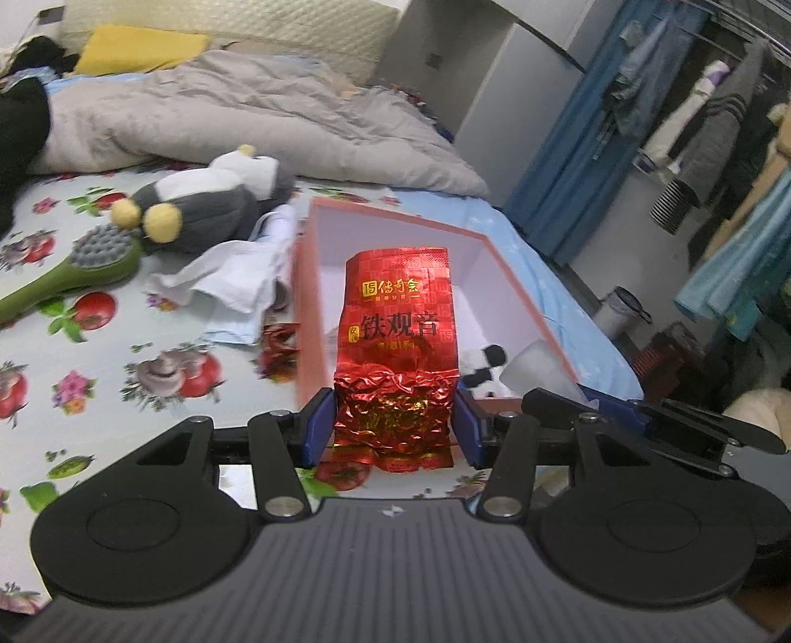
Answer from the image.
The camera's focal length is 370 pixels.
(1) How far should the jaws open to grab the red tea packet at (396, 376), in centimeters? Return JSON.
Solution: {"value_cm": 5}
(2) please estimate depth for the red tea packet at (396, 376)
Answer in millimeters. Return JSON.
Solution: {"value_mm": 149}
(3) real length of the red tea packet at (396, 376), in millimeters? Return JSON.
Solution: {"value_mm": 99}
